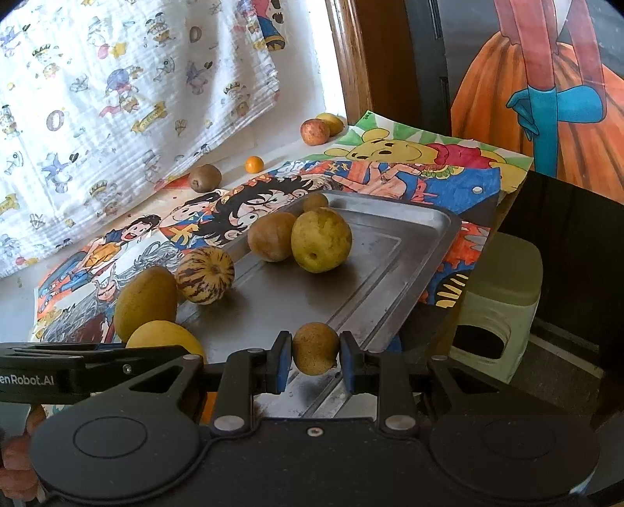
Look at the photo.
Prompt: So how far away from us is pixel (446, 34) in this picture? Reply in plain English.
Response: Roughly 0.485 m from the viewpoint.

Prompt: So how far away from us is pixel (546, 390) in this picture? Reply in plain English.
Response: Roughly 0.615 m from the viewpoint.

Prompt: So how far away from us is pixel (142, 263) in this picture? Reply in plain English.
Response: Roughly 0.320 m from the viewpoint.

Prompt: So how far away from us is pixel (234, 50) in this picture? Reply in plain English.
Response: Roughly 0.420 m from the viewpoint.

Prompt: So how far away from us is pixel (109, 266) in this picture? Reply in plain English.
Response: Roughly 0.341 m from the viewpoint.

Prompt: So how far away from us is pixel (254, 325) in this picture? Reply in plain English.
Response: Roughly 0.218 m from the viewpoint.

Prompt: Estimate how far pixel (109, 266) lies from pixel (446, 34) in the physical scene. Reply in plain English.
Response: It comes to 0.851 m.

